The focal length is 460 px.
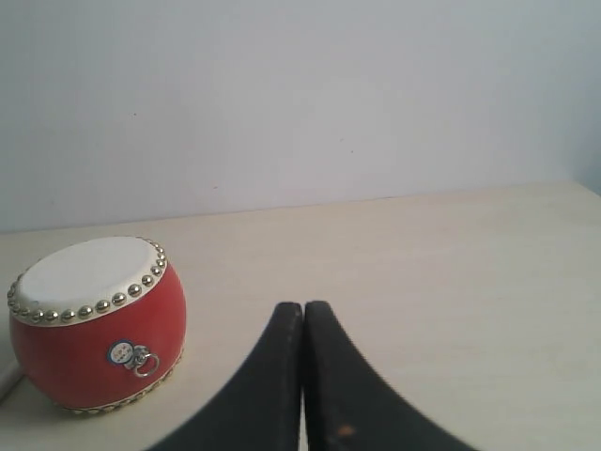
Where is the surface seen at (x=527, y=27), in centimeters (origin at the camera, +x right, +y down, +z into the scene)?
(29.7, -23.3, 60.8)

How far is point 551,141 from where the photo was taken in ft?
2.234

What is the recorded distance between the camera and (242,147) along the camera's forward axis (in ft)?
2.196

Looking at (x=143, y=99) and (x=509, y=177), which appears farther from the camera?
(x=509, y=177)

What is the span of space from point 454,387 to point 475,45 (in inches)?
17.59

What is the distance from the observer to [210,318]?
18.67 inches

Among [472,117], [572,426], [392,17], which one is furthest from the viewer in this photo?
[472,117]

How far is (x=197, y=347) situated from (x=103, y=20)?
1.392 ft

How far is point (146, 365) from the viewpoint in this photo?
14.31 inches

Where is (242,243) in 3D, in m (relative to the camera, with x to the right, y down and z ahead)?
(-0.075, 0.049, 0.616)

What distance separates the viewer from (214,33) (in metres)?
0.599

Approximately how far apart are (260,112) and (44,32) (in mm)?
288

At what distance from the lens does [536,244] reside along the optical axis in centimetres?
55.4

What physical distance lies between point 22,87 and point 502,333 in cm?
64.9

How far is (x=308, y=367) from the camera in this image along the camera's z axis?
3.82 inches

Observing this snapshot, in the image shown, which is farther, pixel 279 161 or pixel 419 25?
pixel 279 161

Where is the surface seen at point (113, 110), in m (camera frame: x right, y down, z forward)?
(-0.256, -0.133, 0.641)

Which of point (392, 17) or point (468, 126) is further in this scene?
point (468, 126)

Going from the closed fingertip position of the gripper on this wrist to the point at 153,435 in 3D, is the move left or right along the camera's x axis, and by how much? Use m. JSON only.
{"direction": "left", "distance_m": 0.111}

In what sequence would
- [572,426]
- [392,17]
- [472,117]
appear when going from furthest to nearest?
[472,117] → [392,17] → [572,426]

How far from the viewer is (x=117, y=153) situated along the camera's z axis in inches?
26.34

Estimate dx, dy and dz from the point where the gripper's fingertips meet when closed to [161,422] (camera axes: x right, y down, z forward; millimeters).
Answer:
(-108, 133, 241)

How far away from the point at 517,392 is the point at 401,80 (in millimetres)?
418

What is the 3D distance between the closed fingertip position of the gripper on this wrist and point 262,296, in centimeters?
38.8

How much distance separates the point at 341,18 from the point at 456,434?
0.485 meters

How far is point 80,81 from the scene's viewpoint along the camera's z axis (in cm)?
62.2

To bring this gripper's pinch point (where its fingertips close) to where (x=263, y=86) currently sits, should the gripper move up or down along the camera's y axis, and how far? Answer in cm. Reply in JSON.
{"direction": "up", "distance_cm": 19.7}
